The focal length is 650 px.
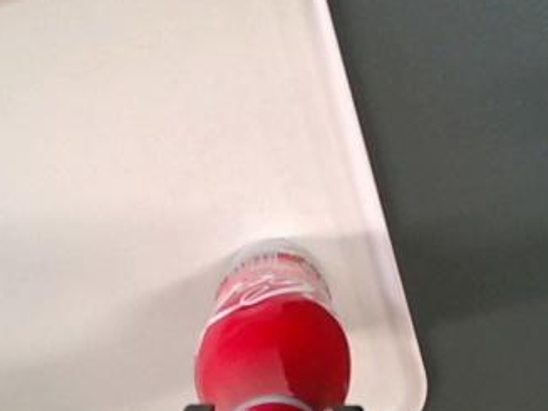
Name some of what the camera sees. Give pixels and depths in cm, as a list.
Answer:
- bottle [274, 353]: 17.6 cm
- tray [15, 187]: 30.2 cm

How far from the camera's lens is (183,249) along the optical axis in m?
0.30

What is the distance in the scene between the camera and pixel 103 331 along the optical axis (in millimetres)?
313

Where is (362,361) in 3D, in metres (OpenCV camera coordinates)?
(0.043, 0.076, 0.310)

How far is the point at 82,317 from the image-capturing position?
0.31m

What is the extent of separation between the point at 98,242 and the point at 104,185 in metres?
0.03

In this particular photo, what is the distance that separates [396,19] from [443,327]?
5.79 inches

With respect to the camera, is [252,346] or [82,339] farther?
[82,339]

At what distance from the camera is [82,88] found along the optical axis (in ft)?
0.95

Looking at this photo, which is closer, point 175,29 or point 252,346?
point 252,346

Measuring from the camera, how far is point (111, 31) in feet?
0.94

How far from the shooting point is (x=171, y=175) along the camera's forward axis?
0.973ft

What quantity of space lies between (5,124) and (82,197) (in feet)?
0.15

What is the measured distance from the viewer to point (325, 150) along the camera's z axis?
0.29 meters

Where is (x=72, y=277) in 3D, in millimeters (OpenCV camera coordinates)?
(-95, 34, 309)

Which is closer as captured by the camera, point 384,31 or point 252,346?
point 252,346

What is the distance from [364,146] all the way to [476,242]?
7.1 cm

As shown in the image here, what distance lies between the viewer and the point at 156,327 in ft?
1.02
